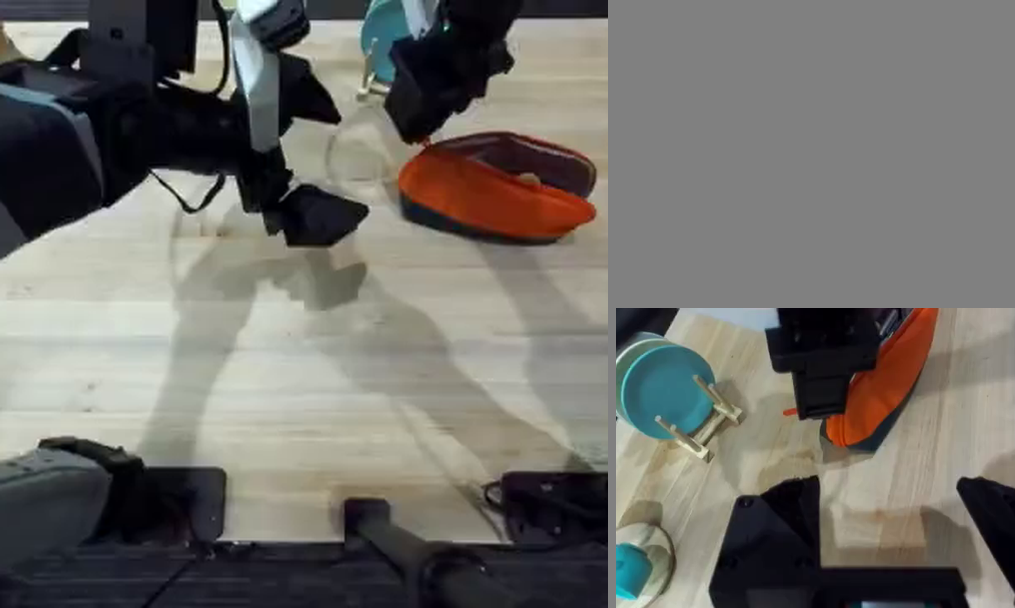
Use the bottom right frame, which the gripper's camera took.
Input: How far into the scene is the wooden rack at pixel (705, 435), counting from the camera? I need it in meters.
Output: 0.407 m
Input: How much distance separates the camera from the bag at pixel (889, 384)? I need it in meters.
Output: 0.327 m
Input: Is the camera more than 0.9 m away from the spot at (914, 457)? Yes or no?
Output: No
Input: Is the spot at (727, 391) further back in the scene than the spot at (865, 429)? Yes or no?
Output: Yes
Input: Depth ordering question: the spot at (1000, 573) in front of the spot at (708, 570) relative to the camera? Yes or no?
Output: Yes
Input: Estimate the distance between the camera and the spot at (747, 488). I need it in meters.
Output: 0.377 m
